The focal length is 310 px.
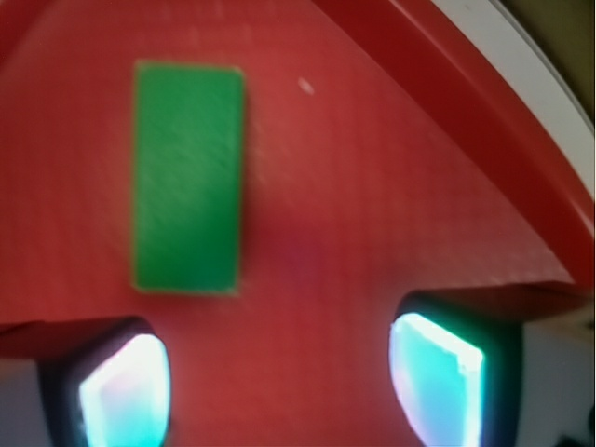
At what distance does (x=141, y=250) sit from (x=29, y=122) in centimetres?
5.6

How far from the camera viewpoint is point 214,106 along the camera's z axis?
0.080 metres

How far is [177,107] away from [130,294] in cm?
5.9

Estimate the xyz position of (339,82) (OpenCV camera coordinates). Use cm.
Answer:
(1.8, -4.7, 9.7)

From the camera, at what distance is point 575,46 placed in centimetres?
10.1

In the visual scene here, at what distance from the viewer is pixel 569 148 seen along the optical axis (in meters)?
0.115

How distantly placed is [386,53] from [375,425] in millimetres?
127

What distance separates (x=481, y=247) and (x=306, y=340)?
71 mm

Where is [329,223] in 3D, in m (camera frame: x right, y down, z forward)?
(0.015, -0.002, 0.100)

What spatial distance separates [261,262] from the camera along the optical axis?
0.324 ft

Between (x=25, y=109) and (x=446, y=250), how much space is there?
145 millimetres

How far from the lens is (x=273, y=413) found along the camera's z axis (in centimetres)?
10.3

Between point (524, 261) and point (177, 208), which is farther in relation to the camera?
point (524, 261)

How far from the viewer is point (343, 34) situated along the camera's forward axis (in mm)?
96

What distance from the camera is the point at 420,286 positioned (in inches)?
4.15

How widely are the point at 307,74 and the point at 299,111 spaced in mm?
12

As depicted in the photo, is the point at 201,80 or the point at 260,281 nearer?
the point at 201,80

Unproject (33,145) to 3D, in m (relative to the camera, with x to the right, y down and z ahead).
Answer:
(-0.077, -0.025, 0.089)

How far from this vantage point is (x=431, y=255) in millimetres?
105

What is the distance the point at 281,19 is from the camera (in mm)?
93

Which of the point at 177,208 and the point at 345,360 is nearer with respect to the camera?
the point at 177,208
